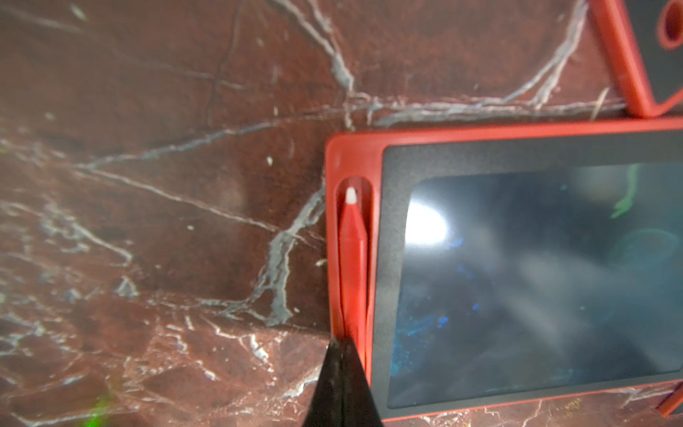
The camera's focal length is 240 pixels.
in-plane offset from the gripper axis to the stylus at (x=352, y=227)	right 0.003 m, then up 0.053 m
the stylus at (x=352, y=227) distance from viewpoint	0.070 m
